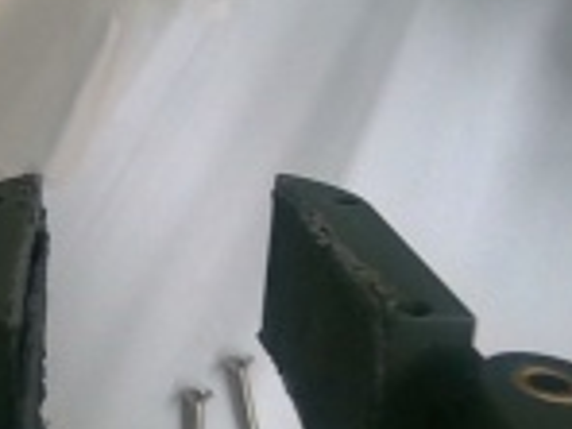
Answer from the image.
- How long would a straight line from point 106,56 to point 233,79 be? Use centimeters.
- About 3.5 centimeters
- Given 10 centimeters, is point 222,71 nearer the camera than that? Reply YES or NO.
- NO
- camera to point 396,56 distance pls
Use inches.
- About 9.7 inches
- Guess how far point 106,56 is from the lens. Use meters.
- About 0.215 meters
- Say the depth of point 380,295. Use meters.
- About 0.081 meters
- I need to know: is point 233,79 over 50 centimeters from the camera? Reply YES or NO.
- NO
